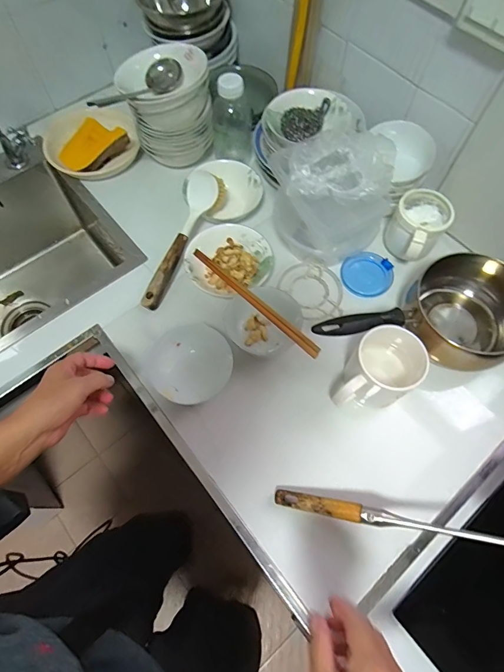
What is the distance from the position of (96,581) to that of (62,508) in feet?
2.80

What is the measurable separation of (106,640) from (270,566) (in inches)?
7.41

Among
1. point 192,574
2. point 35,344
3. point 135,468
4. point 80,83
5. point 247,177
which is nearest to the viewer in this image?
point 35,344

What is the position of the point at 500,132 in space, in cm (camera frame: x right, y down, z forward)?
(33.6, -27.6, 52.4)

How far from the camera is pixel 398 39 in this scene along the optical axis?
1.898 ft

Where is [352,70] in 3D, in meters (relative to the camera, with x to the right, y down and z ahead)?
(0.174, -0.460, 0.670)

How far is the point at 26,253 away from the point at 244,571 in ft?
3.52

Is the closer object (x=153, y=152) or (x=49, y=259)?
(x=153, y=152)

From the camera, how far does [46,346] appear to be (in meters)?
0.64

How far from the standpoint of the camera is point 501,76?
1.621ft

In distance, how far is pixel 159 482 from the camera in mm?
1390

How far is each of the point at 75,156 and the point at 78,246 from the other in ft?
0.74

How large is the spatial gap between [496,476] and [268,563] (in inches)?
15.65

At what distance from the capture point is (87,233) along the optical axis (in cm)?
91.6

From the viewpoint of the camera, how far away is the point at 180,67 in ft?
2.14

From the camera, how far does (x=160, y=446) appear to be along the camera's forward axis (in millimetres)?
1386

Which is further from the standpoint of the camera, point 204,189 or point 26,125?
point 26,125

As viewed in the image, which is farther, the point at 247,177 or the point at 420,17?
the point at 247,177

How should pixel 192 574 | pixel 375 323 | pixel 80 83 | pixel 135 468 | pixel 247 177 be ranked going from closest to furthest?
pixel 375 323
pixel 247 177
pixel 80 83
pixel 192 574
pixel 135 468

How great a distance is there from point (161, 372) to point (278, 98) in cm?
47.8

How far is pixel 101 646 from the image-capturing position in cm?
38.6

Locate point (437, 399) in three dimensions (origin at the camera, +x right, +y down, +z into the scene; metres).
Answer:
(0.535, 0.183, 1.119)

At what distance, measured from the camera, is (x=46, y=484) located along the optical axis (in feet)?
4.07
